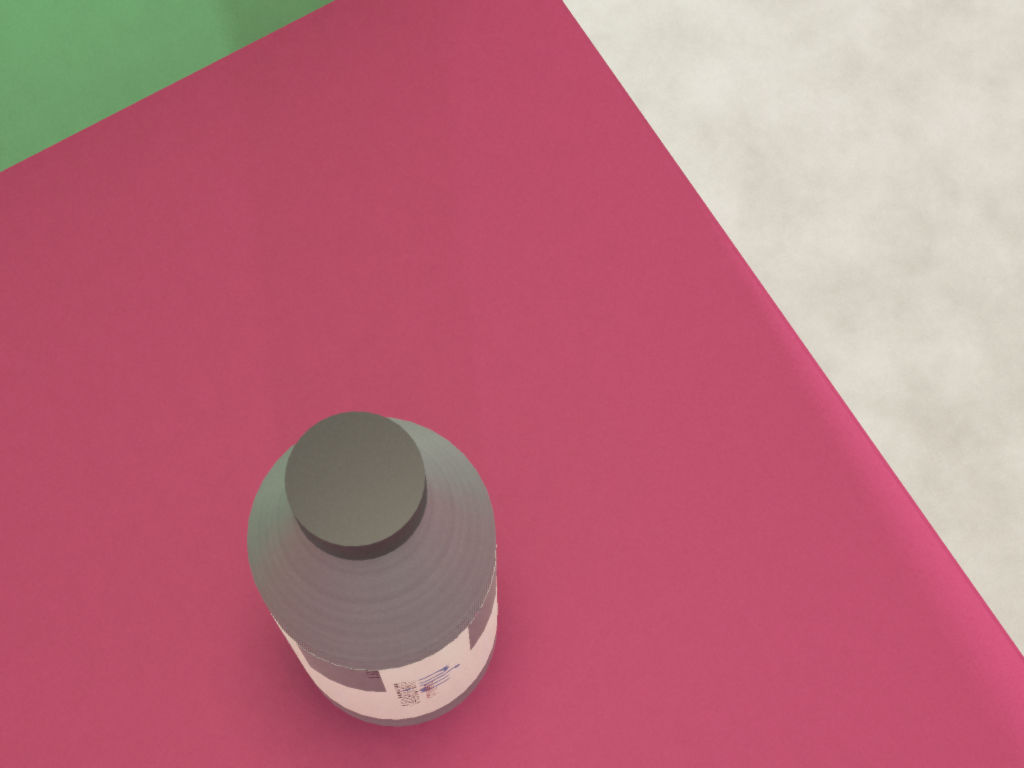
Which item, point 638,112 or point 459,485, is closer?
point 459,485

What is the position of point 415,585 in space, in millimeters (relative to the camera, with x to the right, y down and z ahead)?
(-22, 46, 394)

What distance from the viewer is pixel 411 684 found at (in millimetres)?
448

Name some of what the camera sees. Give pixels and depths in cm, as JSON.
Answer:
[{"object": "bottle", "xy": [379, 566], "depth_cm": 38.5}]

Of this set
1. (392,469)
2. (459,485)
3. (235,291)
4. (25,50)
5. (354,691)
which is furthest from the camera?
(235,291)

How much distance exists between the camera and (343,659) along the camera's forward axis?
0.412m

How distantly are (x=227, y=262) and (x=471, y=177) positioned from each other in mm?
85

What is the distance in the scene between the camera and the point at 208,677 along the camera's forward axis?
0.517 m

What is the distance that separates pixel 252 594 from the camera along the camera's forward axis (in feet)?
1.723

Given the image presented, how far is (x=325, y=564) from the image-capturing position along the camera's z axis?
38.7cm

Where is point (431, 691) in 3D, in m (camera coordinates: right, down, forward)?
(-0.022, 0.083, 0.468)

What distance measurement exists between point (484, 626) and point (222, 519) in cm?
11.6

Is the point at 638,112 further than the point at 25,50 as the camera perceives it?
Yes

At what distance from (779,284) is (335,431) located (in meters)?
0.874

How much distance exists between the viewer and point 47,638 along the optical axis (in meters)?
0.521

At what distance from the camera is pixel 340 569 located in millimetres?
386

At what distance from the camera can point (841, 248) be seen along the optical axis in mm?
1223

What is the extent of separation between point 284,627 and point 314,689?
0.108m
